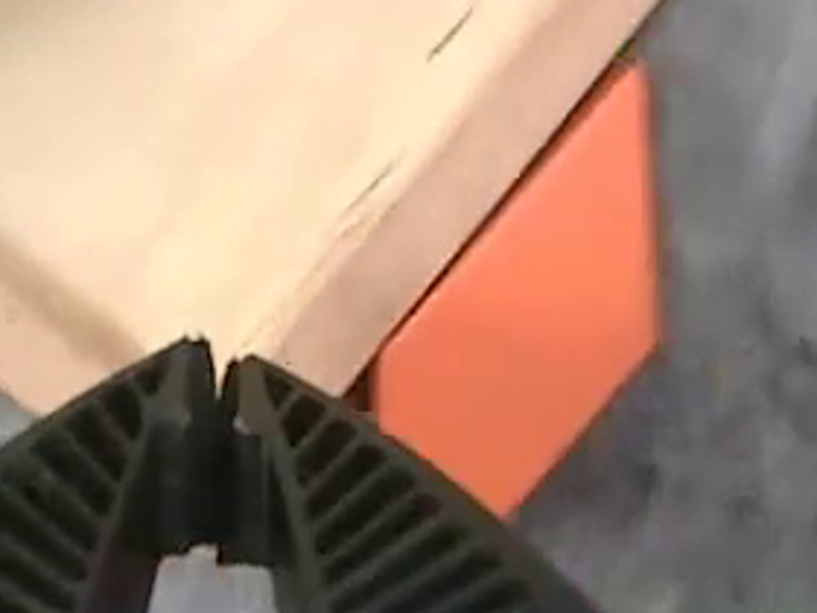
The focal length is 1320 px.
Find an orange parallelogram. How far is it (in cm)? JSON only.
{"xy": [538, 307], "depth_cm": 16.1}
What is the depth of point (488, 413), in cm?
16.0
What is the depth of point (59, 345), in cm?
16.1
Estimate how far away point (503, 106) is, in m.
0.16
